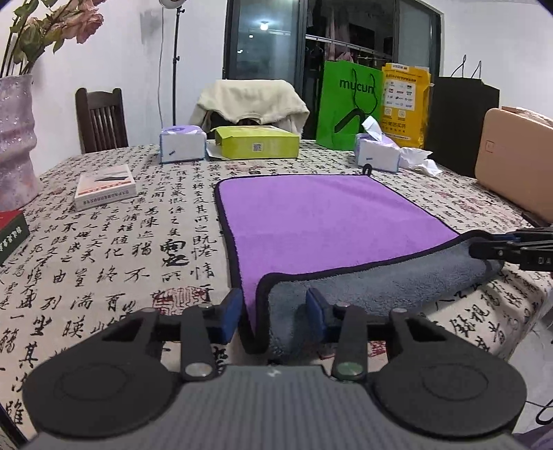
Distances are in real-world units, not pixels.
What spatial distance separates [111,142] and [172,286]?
105.2 cm

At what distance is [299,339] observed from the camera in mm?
132

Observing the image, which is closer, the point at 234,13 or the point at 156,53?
the point at 156,53

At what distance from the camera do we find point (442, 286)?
17.8 centimetres

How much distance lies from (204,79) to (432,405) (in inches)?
82.88

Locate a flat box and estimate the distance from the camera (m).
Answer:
(104, 187), 0.311 m

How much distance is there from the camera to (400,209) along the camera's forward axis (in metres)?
0.339

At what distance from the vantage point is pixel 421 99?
0.655 metres

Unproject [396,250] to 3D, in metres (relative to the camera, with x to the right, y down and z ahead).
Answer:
(0.125, 0.020, 0.244)

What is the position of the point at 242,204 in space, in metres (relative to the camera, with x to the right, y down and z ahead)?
(-0.040, -0.032, 0.316)

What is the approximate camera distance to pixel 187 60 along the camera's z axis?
1538 millimetres

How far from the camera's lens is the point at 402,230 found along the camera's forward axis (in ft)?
0.929

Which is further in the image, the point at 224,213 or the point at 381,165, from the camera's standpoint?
the point at 381,165

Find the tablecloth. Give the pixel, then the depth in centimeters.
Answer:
(114, 242), 22.8 centimeters

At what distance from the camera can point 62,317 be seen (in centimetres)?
13.7

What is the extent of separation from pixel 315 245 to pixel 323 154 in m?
0.460

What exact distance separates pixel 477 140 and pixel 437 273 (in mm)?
680

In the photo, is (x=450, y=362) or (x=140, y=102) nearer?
(x=450, y=362)

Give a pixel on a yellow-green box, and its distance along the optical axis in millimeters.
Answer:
(256,145), 531 millimeters

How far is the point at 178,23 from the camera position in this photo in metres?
1.235

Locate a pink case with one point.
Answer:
[515, 159]

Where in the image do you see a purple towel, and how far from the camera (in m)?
(321, 211), 0.313 m
